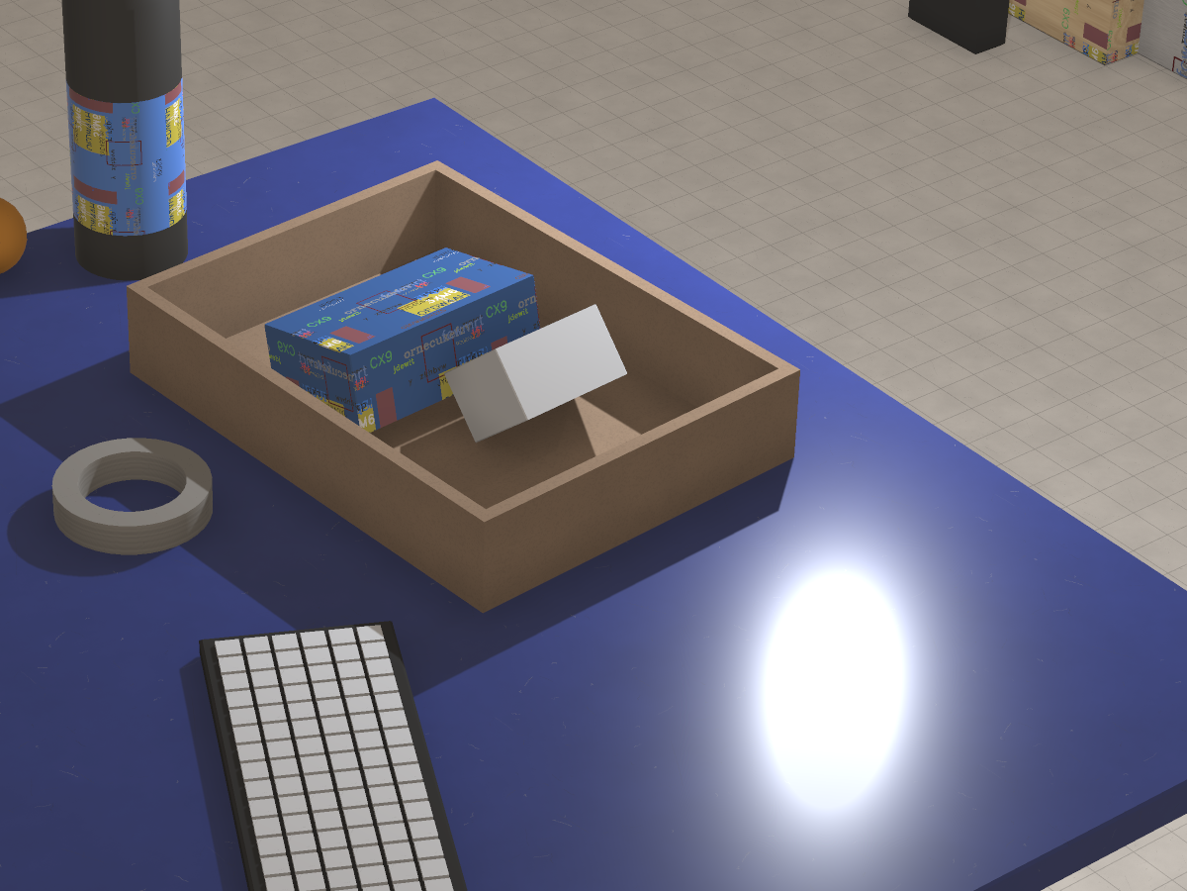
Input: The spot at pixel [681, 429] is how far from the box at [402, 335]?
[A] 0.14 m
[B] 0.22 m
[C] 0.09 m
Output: [B] 0.22 m
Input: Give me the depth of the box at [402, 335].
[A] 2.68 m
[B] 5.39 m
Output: [A] 2.68 m
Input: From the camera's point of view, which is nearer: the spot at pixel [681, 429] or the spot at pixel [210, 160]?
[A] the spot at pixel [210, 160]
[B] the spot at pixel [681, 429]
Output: [B] the spot at pixel [681, 429]
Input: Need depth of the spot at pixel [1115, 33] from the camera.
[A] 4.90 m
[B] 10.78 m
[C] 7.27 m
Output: [A] 4.90 m
